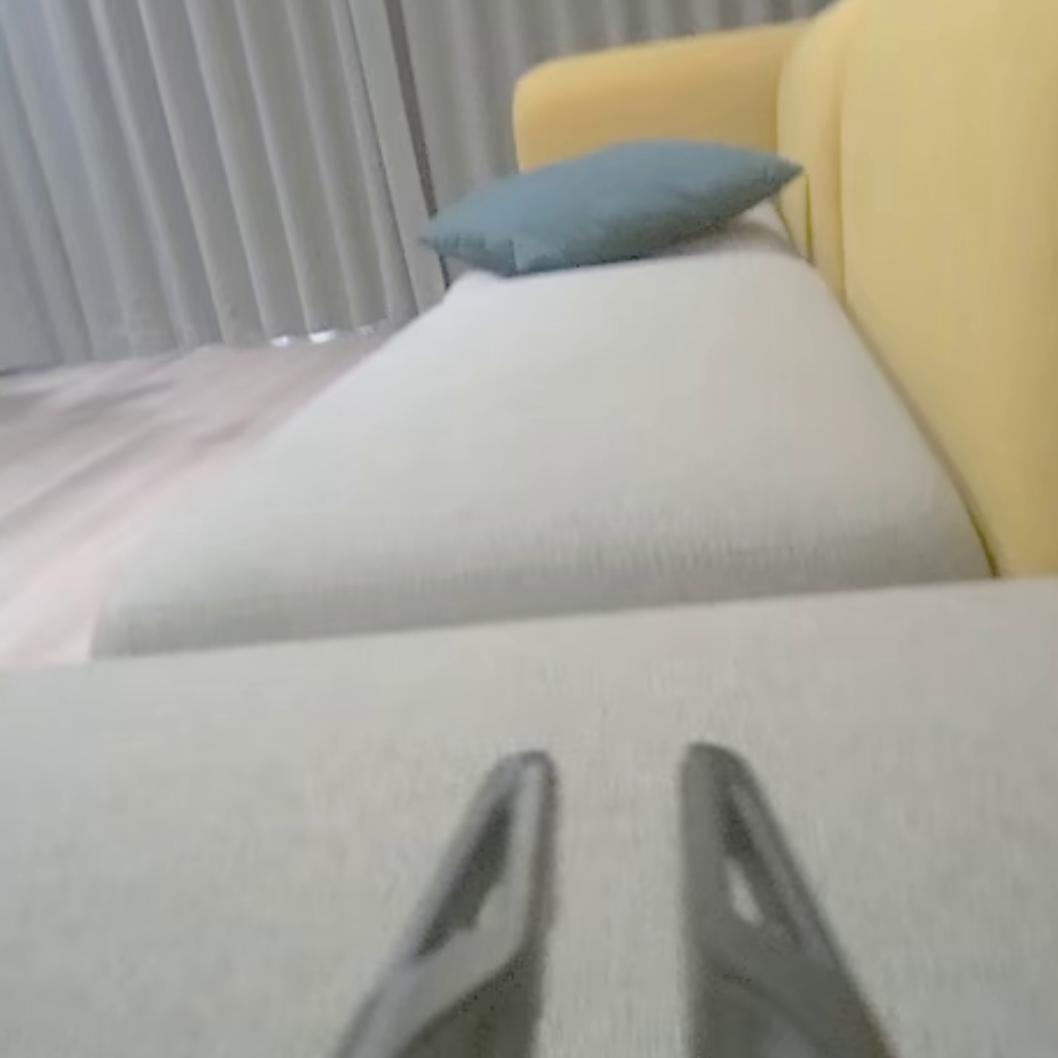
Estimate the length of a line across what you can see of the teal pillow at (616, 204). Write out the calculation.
True size ≈ 58.4 cm
Edges: (436, 249), (790, 161)
Size in pixels = √((790 - 436)² + (249 - 161)²) = 365 px
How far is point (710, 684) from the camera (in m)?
0.391
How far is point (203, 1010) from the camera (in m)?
0.276
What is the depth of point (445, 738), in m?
0.379
